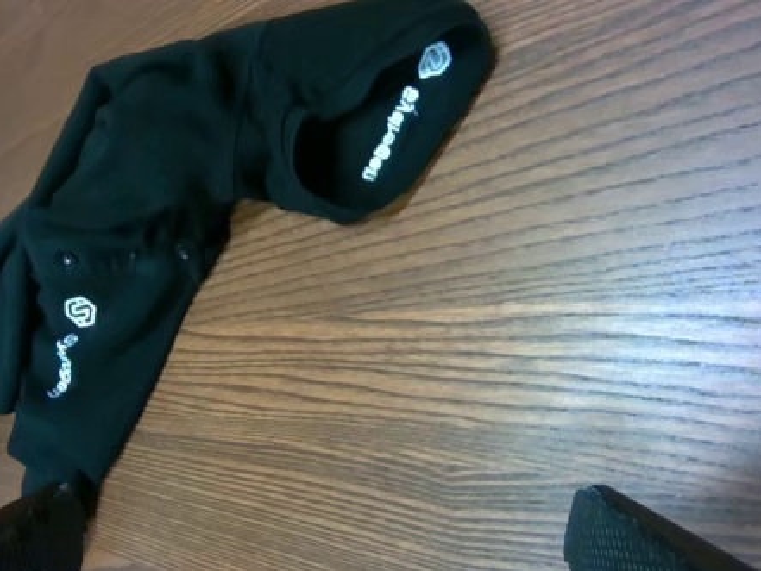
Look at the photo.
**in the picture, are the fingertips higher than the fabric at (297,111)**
no

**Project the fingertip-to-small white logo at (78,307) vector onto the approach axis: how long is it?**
approximately 10.8 in

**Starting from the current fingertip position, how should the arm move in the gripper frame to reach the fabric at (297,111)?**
0.6 in to the left / 1.7 in up / 9.4 in forward

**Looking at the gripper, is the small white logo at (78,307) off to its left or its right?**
left

